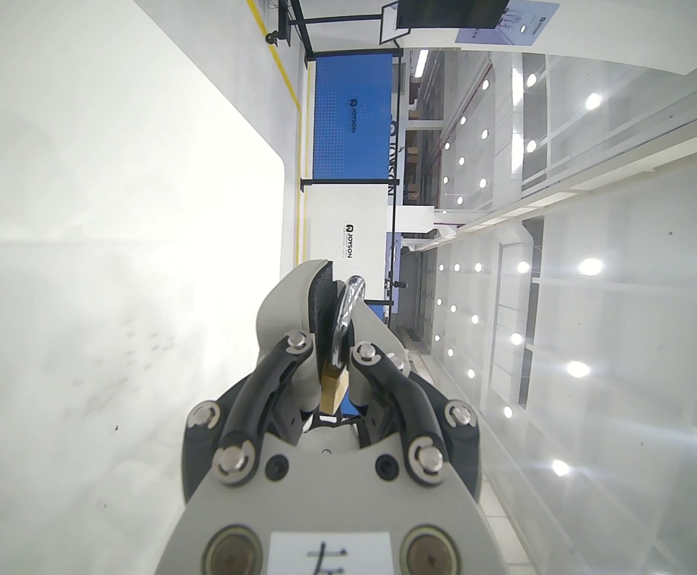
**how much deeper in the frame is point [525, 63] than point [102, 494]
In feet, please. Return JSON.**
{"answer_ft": 14.8}

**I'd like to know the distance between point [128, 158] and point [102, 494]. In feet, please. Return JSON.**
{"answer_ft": 1.0}

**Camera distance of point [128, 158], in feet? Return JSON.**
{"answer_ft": 0.7}

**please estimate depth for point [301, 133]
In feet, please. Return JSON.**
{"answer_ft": 10.1}

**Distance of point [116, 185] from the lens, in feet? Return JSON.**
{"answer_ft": 0.7}

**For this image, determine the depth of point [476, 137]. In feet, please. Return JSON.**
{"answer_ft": 20.2}

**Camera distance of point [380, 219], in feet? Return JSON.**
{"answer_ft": 10.4}

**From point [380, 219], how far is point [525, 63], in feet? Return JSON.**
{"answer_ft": 16.5}

